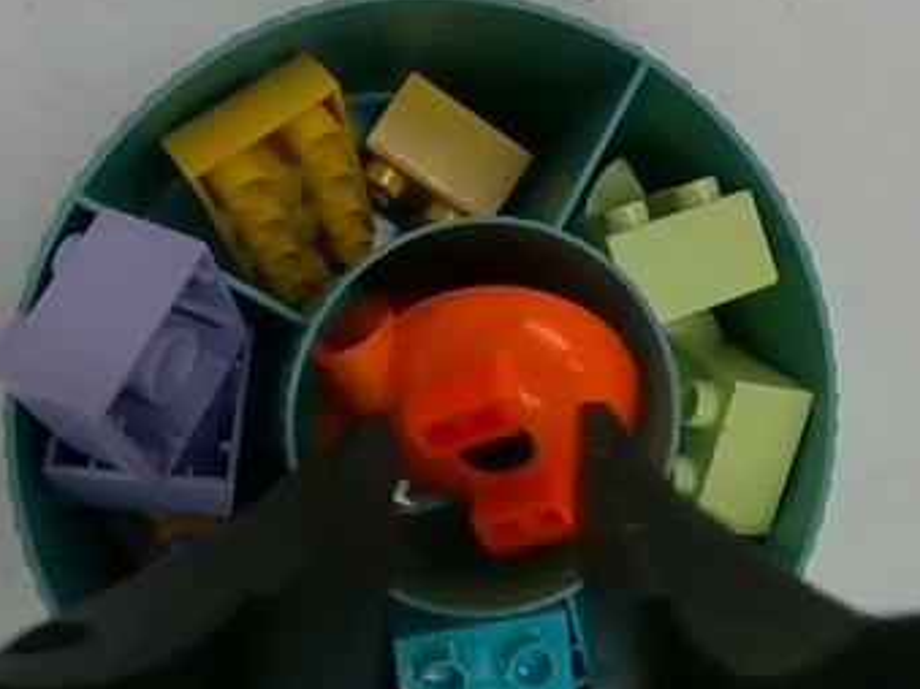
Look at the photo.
<question>How far are the tips of the gripper jaws from the central tube at (462, 237)? Use a full sentence.</question>
<answer>Measured from the fingertips, the central tube at (462, 237) is 3.3 centimetres away.</answer>
<question>Does the TCP fall short of the teal dish at (438, 9) after 5.3 centimetres along its heading? Write 1 for yes and 0 for no.</question>
<answer>1</answer>
<question>Compute the lateral displacement of the teal dish at (438, 9) from the center of the fingertips. Use a full sentence.</question>
<answer>The sideways correction needed to align the end effector with the teal dish at (438, 9) is 1.0 centimetres to the left.</answer>
